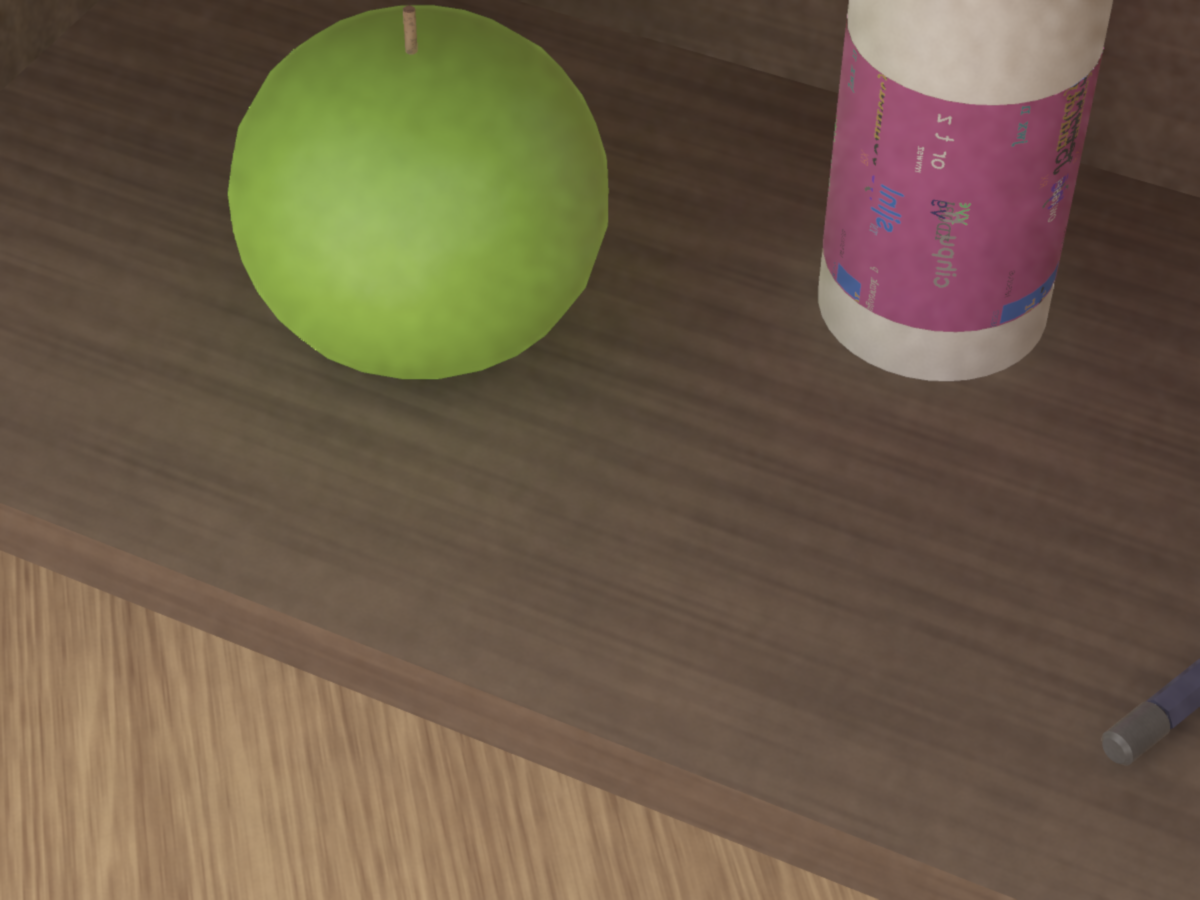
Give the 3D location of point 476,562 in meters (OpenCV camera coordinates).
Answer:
(-0.025, 0.023, 0.467)

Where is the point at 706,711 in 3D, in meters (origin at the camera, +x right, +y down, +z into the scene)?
(0.021, 0.051, 0.440)

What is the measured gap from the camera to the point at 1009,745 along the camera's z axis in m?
0.43

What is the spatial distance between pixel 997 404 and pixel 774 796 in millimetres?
119

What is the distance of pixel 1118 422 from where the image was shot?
1.629ft

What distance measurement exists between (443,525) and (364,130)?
84mm

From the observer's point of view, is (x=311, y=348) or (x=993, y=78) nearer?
(x=993, y=78)

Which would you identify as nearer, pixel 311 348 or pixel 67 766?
pixel 67 766

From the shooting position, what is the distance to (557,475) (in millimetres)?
484

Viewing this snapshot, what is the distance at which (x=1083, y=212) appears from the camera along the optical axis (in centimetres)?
54.6

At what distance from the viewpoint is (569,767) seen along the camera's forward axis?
44.8 centimetres

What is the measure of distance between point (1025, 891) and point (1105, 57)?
217 millimetres

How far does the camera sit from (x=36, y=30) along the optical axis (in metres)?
0.58

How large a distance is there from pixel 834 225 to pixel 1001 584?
90 millimetres

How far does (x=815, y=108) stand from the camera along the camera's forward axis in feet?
1.88

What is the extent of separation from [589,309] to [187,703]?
5.16 inches

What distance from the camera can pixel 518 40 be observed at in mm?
477

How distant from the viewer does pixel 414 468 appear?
0.48 metres

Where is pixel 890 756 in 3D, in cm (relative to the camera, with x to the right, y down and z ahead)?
(5.6, 5.9, 43.3)
